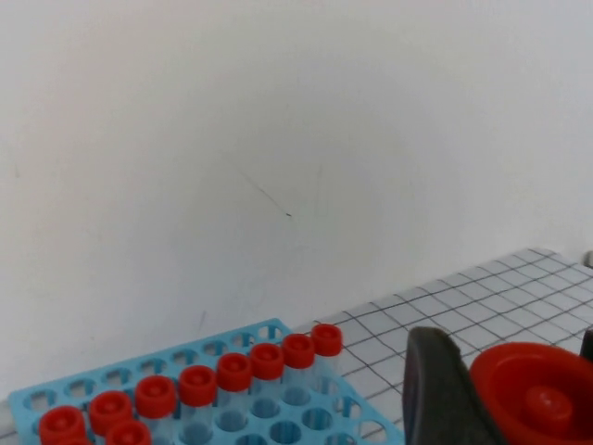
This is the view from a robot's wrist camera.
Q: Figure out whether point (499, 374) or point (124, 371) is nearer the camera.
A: Point (499, 374) is closer to the camera.
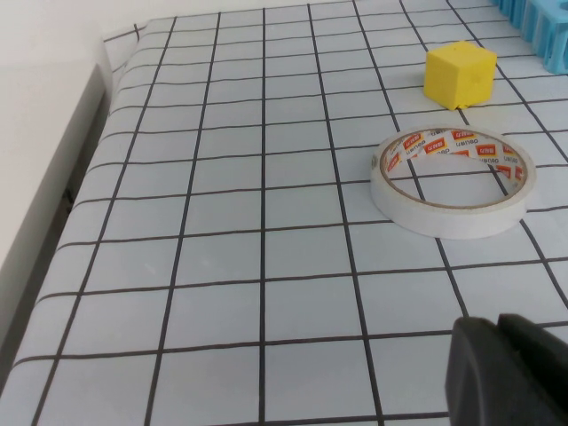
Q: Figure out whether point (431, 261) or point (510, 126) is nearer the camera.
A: Point (431, 261) is closer to the camera.
